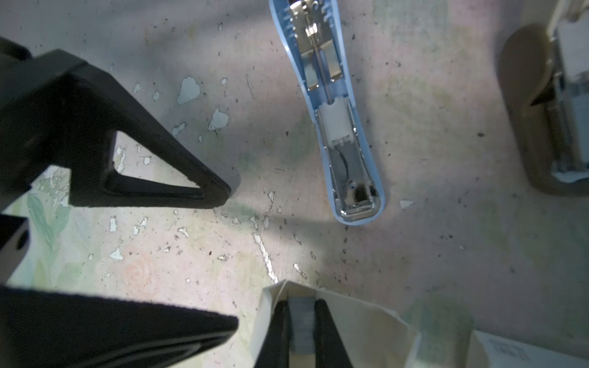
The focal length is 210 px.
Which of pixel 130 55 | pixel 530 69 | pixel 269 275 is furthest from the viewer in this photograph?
pixel 130 55

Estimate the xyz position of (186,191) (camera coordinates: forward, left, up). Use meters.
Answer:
(0.115, 0.062, 0.000)

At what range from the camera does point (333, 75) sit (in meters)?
0.101

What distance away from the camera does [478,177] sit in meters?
0.099

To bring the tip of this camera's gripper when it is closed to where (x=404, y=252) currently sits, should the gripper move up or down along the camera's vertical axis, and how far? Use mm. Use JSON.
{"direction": "up", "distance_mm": 21}

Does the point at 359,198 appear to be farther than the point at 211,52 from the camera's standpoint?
No

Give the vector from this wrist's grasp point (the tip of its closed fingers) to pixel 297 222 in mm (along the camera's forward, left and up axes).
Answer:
(33, 0, 33)

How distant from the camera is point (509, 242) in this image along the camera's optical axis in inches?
3.76

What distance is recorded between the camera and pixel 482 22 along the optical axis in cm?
9.9

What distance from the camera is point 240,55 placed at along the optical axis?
139 millimetres

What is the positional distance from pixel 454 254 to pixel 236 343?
0.142m

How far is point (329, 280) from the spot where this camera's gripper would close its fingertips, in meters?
0.032

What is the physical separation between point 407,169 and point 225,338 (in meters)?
0.109

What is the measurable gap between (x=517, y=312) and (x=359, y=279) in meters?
0.070

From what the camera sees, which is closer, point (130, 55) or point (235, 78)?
point (235, 78)

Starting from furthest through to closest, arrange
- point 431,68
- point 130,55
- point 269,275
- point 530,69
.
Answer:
point 130,55
point 269,275
point 431,68
point 530,69

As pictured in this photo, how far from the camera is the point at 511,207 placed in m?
0.095

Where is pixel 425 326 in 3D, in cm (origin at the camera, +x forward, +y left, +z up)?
(10.6, -6.4, -6.4)

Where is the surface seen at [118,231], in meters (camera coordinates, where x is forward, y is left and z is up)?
(0.176, 0.154, -0.031)

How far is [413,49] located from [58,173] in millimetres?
313

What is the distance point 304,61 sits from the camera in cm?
10.3

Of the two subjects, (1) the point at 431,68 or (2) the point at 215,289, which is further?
(2) the point at 215,289

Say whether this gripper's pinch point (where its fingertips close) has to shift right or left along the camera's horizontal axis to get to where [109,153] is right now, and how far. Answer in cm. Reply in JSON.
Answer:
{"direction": "left", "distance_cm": 8.5}

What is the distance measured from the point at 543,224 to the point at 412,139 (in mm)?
65

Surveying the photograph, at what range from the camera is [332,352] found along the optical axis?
6.5 cm

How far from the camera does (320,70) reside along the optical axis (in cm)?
10.2

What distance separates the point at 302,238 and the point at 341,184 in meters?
0.040
